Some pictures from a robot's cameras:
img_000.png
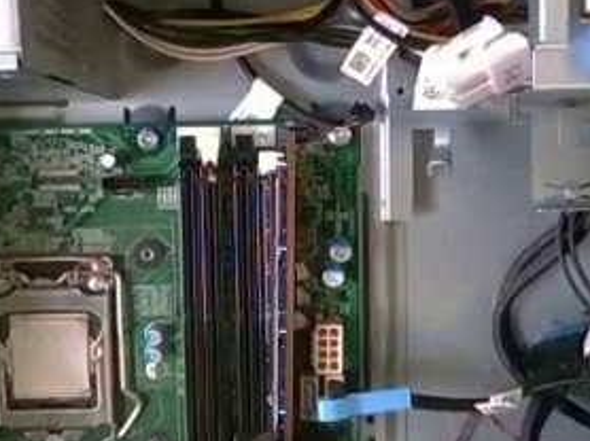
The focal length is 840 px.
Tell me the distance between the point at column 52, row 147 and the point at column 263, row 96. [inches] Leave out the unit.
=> 3.3
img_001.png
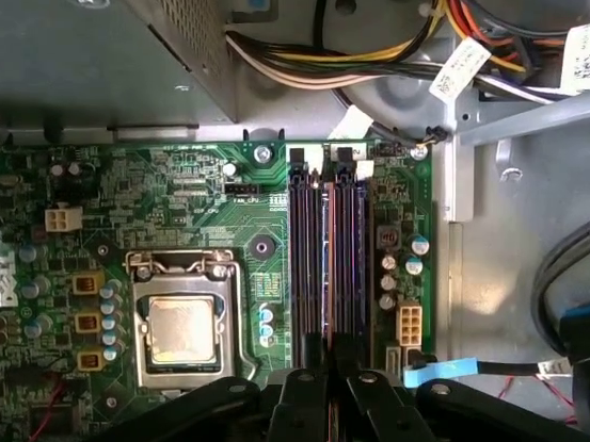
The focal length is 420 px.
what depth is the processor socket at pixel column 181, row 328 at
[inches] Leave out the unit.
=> 7.8
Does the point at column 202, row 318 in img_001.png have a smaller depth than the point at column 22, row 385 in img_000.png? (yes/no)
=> Yes.
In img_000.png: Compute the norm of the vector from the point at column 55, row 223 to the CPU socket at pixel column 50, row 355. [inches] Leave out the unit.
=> 2.0
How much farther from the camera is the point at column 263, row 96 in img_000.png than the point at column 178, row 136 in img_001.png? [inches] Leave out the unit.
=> 4.7
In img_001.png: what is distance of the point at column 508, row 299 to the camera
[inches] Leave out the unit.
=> 8.6
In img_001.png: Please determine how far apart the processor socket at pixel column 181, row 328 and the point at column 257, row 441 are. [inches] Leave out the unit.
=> 4.0
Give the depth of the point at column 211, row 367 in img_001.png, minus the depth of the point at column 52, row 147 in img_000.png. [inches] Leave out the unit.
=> -4.4
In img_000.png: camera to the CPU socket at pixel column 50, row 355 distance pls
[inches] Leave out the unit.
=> 12.3
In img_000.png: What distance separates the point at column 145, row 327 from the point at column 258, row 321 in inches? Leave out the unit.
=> 1.7
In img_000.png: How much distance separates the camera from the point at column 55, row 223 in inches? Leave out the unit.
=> 12.3
